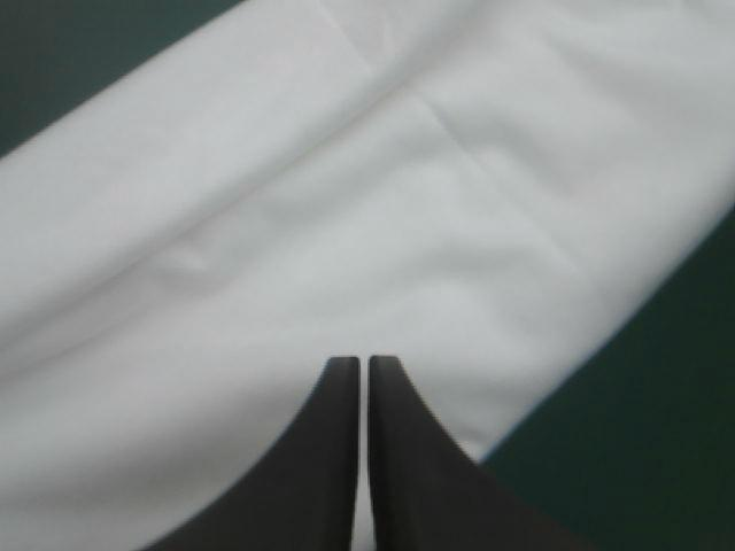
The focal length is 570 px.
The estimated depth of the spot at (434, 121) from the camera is 8.3 in.
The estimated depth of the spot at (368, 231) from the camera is 7.9 in.
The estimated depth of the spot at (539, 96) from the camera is 8.7 in.
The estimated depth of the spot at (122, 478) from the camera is 6.8 in.
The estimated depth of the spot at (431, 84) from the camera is 8.4 in.
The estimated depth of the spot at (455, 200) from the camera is 8.2 in.
